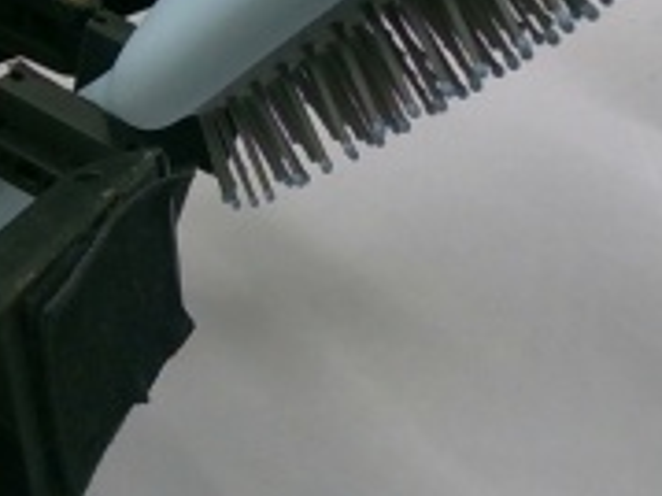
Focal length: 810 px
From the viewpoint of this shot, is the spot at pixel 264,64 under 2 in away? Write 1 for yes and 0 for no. 0
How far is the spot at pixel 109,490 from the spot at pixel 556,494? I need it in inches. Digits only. 4.3
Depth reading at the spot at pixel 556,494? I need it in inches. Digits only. 7.0
